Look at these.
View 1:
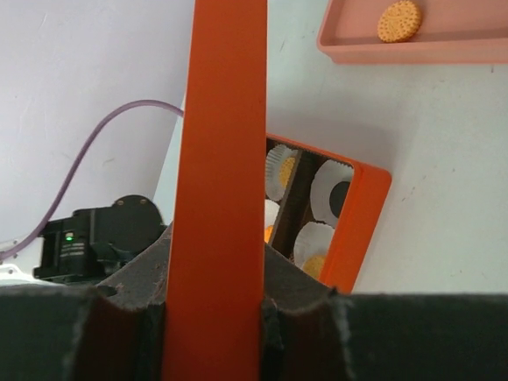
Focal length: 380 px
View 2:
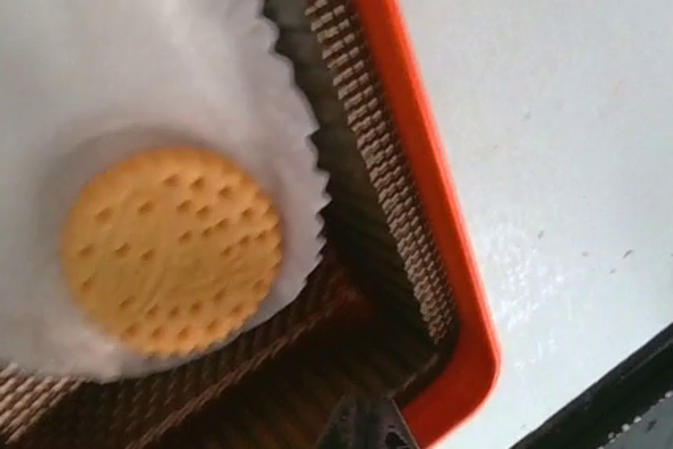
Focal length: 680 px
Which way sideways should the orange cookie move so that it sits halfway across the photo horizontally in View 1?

left

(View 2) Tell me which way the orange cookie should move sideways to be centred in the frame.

right

